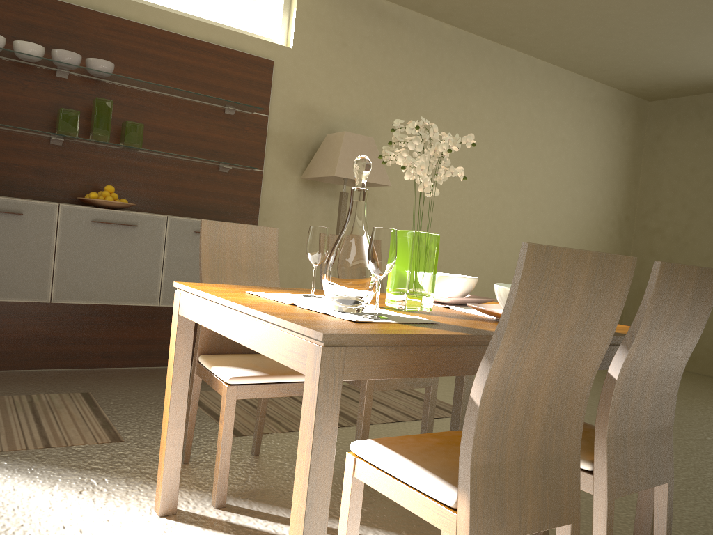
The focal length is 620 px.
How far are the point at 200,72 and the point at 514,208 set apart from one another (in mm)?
3315

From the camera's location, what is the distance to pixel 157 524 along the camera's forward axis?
202 cm

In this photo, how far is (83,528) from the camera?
1948mm

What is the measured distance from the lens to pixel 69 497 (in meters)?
2.15

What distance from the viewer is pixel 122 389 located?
359 cm

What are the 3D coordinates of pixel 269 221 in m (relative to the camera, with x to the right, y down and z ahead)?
(-0.66, -0.34, 4.65)

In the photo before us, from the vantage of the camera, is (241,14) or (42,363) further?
(241,14)

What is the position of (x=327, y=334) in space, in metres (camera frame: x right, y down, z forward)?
(-0.06, 0.14, 1.27)

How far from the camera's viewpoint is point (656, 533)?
1802mm

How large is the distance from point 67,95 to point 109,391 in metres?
1.82

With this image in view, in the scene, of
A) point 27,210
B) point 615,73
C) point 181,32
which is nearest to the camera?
point 27,210

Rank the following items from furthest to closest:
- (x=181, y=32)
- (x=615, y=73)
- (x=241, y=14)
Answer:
(x=615, y=73) → (x=241, y=14) → (x=181, y=32)

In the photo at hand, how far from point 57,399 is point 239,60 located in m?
2.54

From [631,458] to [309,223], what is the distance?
347 cm

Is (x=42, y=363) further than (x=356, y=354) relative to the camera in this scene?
Yes

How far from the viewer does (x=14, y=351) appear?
148 inches

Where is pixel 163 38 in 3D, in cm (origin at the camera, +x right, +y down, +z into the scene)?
(-127, -151, 407)

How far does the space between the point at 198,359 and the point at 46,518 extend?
76 centimetres

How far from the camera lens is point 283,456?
2.77 metres

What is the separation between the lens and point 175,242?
3.89 meters

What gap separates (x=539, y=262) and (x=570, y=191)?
18.8 ft

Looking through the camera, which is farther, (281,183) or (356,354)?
(281,183)

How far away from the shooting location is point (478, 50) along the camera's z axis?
223 inches
